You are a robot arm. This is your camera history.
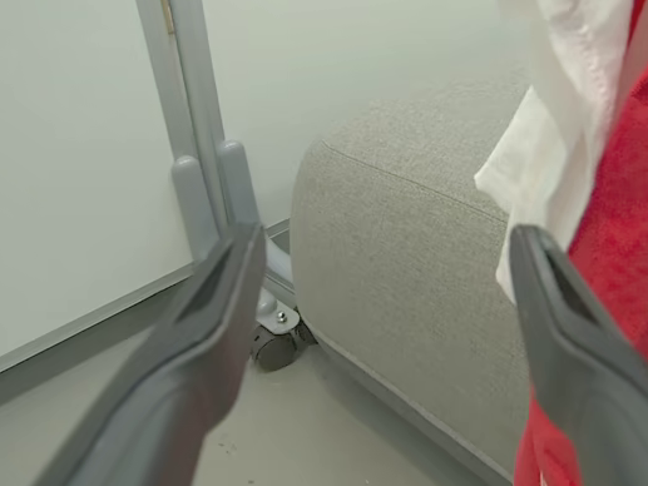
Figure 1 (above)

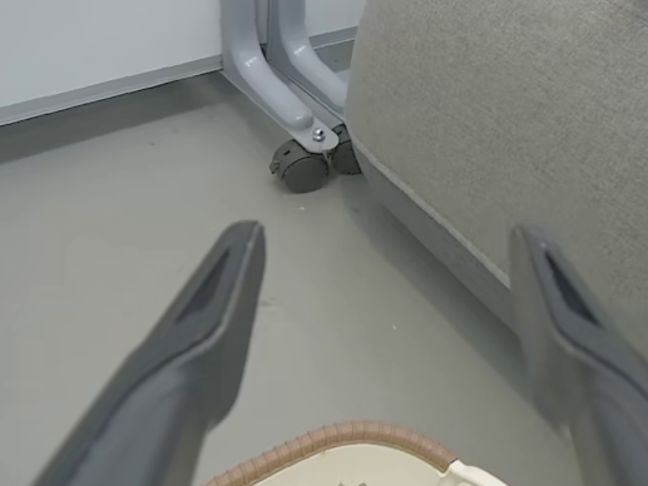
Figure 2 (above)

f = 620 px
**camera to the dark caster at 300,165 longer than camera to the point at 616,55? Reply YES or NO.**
YES

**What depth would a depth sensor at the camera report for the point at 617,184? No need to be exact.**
About 36 cm

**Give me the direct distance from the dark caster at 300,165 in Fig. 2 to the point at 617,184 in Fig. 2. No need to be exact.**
About 38 cm

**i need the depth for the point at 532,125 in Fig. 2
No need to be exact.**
About 39 cm

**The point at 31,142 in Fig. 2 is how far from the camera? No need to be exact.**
About 72 cm

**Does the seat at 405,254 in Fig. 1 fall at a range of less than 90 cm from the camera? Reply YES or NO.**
YES

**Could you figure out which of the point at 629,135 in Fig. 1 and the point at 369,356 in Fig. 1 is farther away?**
The point at 369,356 in Fig. 1

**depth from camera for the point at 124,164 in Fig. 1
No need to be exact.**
About 77 cm

